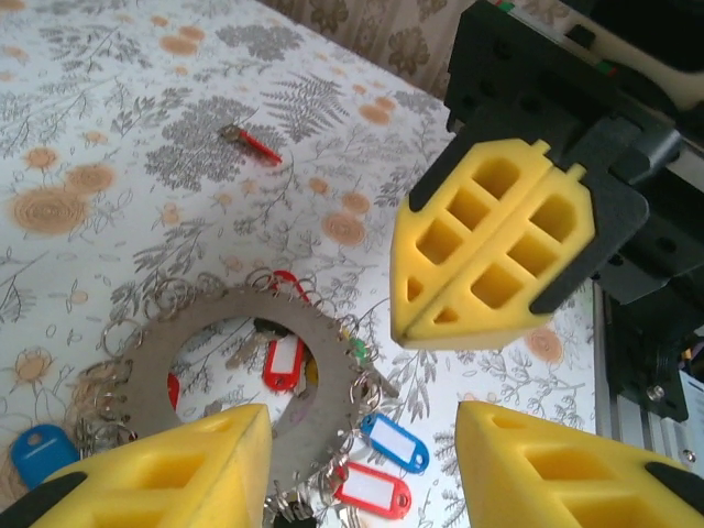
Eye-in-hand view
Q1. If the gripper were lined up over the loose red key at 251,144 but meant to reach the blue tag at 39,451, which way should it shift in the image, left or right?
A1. left

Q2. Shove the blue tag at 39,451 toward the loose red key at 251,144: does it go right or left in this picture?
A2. right

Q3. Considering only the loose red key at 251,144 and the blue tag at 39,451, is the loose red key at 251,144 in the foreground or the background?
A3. the background

